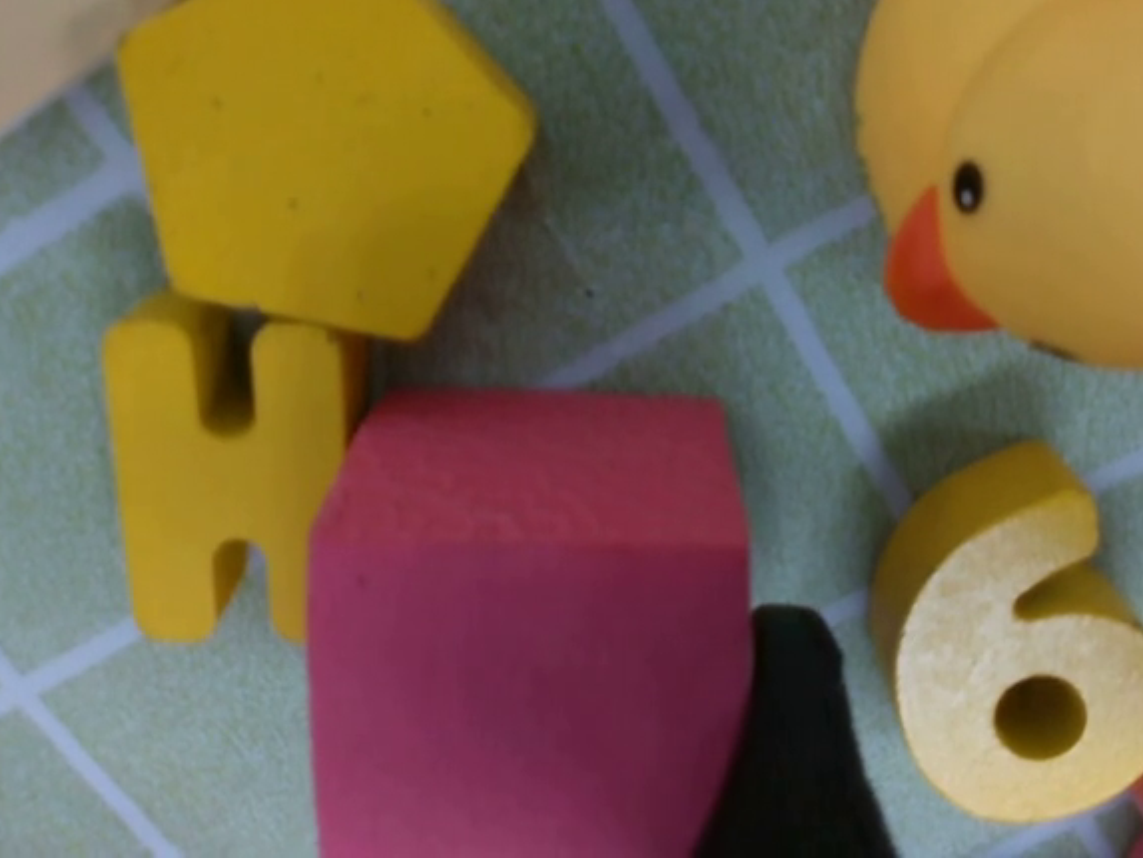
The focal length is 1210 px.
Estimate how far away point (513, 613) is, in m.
0.091
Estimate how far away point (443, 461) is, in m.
0.103
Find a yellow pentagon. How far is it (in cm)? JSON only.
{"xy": [316, 122], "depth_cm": 10.1}
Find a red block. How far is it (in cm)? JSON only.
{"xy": [535, 621], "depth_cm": 9.1}
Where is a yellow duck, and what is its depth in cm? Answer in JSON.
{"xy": [1072, 122], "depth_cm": 7.8}
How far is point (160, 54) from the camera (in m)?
0.100
